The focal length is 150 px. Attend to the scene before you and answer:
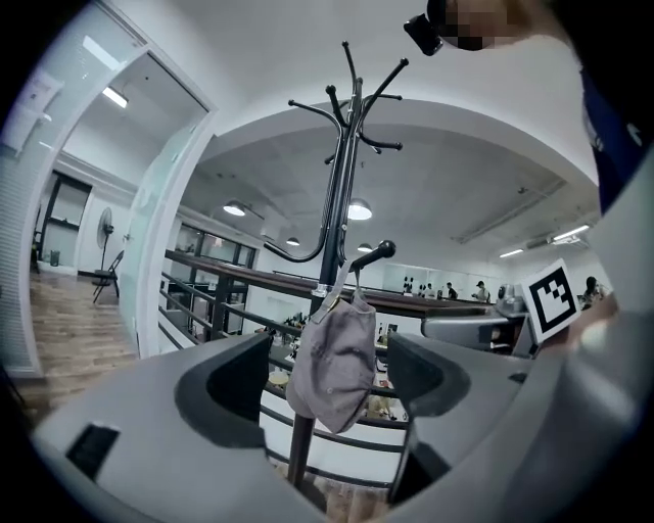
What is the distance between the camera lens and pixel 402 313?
526 millimetres

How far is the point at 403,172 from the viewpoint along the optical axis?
2548mm

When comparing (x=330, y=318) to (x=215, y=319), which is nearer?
(x=330, y=318)

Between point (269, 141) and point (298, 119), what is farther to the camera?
point (269, 141)

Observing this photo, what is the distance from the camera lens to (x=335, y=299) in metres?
0.203

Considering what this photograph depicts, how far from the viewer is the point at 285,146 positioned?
95.24 inches

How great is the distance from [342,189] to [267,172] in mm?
3768

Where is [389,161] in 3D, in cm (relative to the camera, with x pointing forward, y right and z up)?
(237.6, 108.4, 177.3)

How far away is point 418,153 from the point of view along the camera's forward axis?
2.056m

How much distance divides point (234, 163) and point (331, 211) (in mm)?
3965

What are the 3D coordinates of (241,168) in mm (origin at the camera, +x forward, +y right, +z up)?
(2996, -2039, 2170)

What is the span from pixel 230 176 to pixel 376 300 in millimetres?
4471

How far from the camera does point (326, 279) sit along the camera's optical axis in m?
0.283

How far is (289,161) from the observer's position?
2.823 m

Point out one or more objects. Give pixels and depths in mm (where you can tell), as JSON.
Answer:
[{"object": "rack", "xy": [343, 184], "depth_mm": 300}, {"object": "cap", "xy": [333, 357]}]

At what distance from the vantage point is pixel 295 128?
1015 mm

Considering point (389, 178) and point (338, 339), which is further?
point (389, 178)

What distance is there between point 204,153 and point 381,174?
9.531 ft
